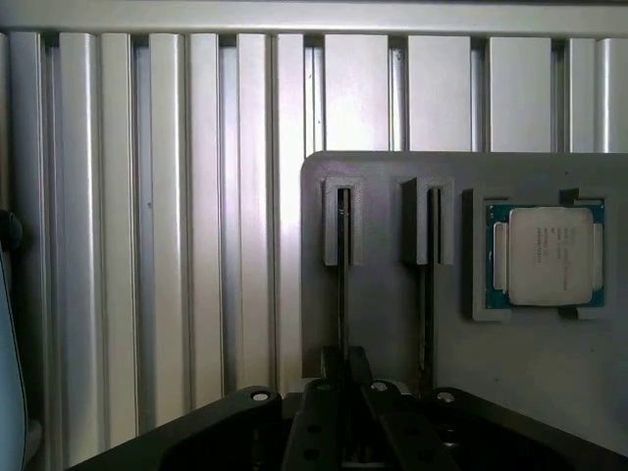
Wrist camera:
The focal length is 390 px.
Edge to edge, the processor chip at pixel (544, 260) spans 5cm.
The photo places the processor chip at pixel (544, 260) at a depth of 16cm.
